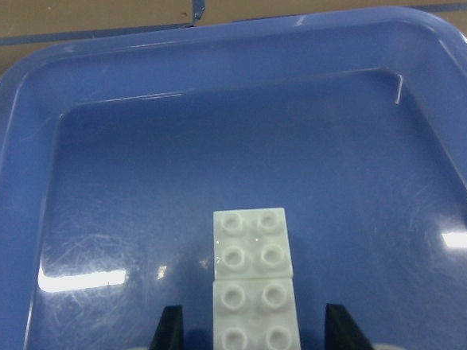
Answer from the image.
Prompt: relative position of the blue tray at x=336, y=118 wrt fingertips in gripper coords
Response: Estimate: 5.3 cm right, 9.6 cm up and 6.7 cm forward.

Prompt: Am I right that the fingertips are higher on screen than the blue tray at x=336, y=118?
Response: No.

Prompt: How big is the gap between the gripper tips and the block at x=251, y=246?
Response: 3.6 cm, roughly.

